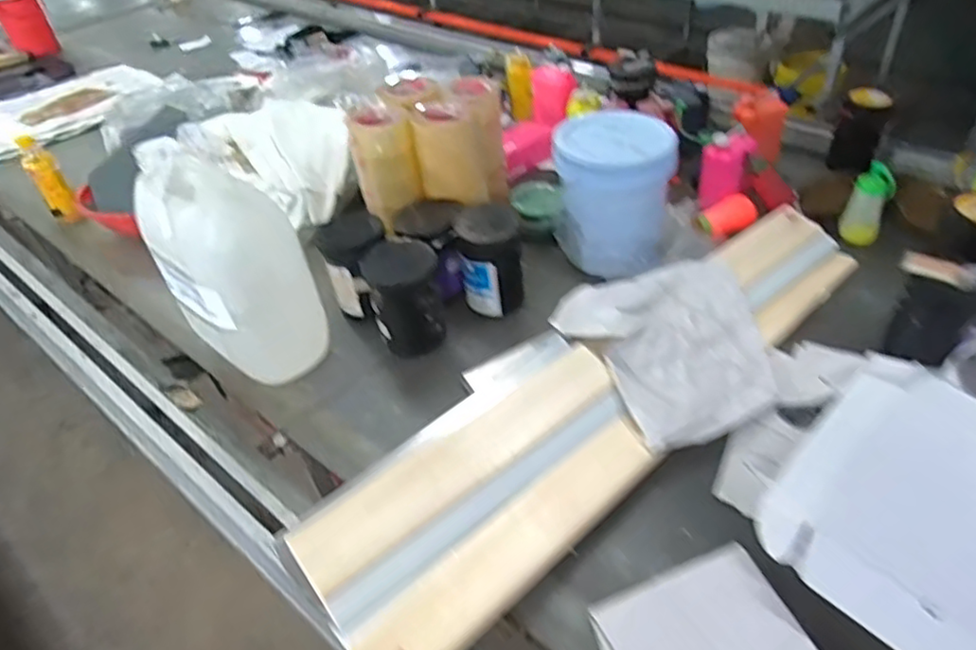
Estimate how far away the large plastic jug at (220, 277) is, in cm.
91.1
